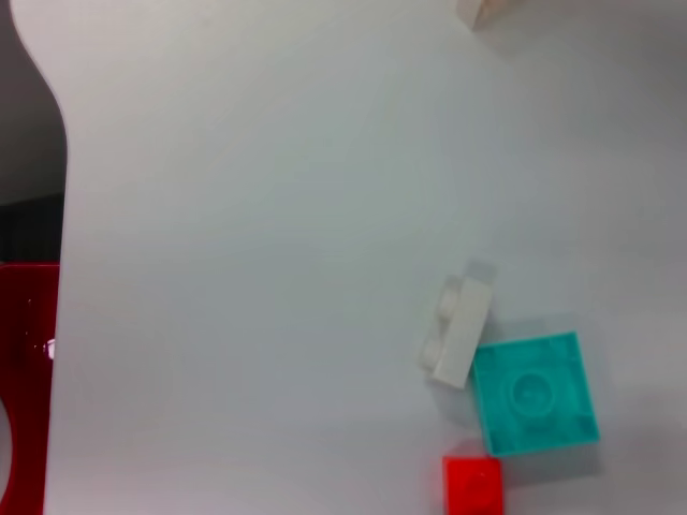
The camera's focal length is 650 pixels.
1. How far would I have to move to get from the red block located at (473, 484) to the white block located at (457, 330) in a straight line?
4.4 cm
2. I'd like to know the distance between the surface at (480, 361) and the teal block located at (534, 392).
1.8 cm
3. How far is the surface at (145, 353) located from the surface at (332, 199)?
7.6 cm
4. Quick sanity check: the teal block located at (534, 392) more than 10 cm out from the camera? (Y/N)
Y
